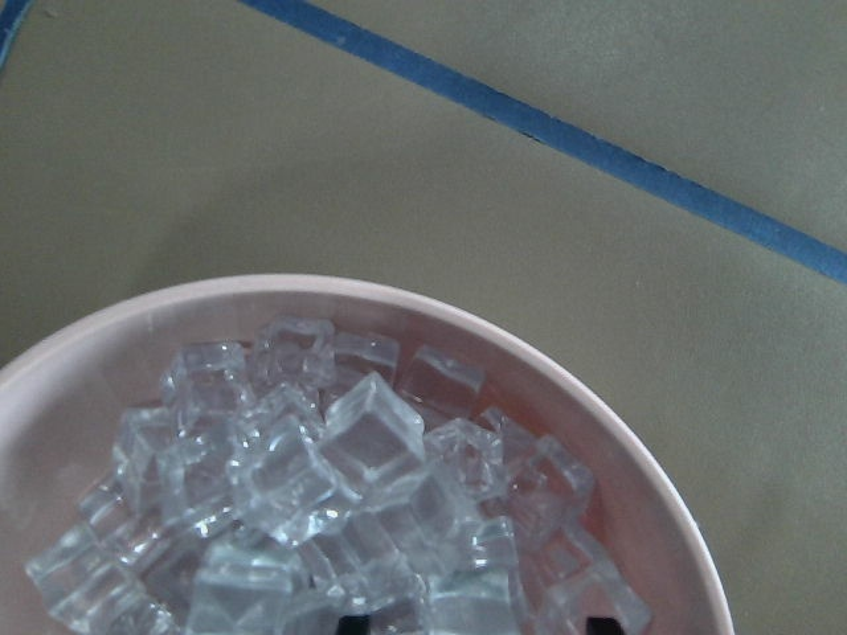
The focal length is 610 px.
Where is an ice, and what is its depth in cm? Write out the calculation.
Position in the image: (440, 384)
Endpoints: (402, 374), (473, 407)
Apparent size = sqrt((473 - 402)^2 + (407 - 374)^2) = 78 px
Actual size ≈ 2.4 cm
Distance = focal length * actual size / apparent size = 610 * 2.4 / 78 = 18.8 cm
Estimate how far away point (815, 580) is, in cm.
23.0
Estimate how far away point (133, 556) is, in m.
0.185
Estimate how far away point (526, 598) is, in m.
0.169
